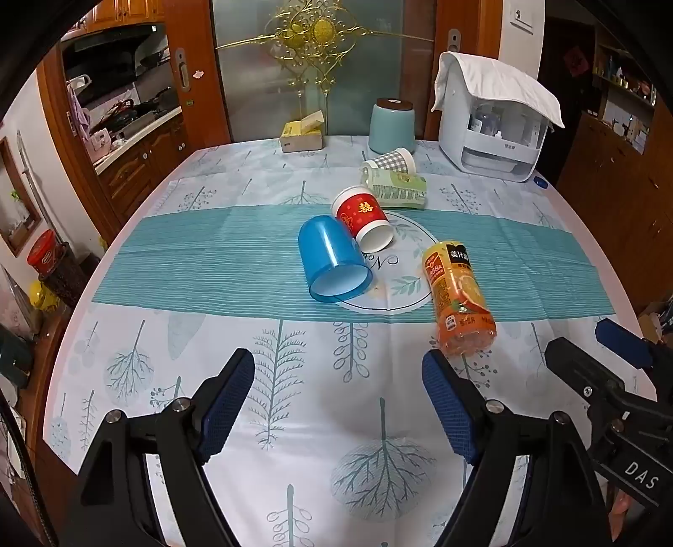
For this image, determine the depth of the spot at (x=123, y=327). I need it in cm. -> 28.2 cm.
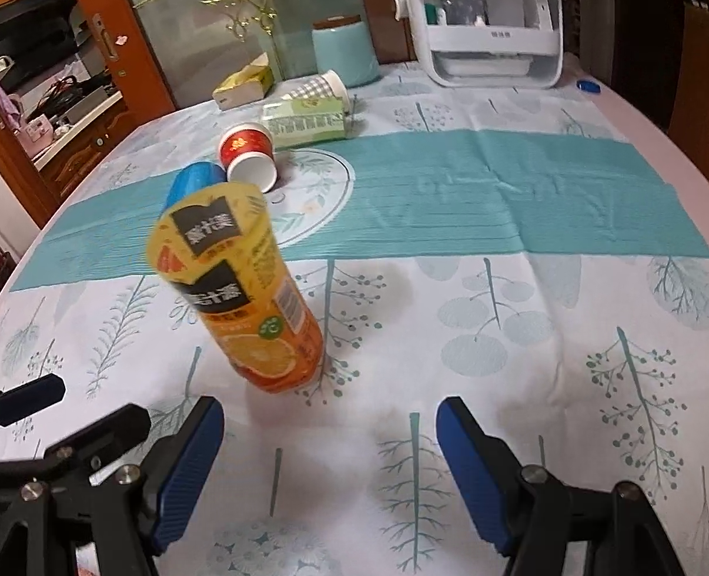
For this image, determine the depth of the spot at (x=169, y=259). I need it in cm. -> 16.7 cm.
